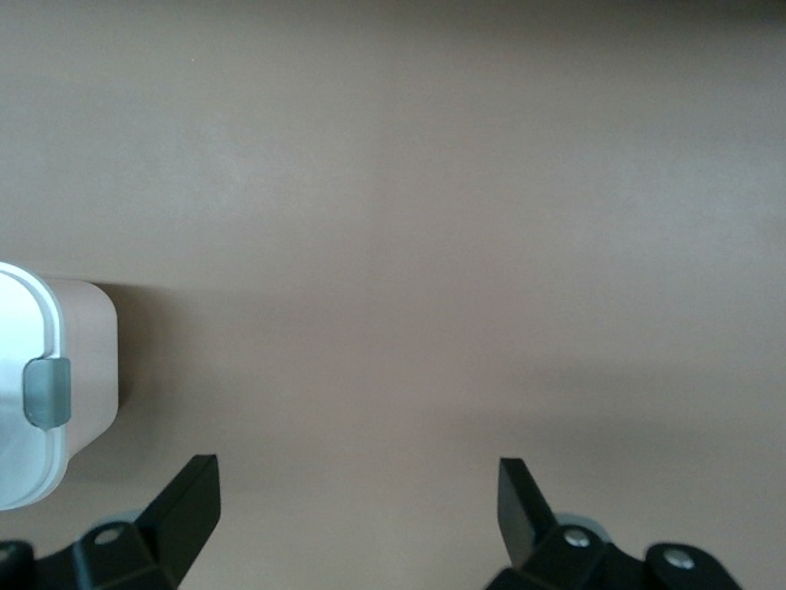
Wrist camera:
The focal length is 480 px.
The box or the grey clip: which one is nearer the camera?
the grey clip

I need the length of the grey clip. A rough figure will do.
0.07 metres

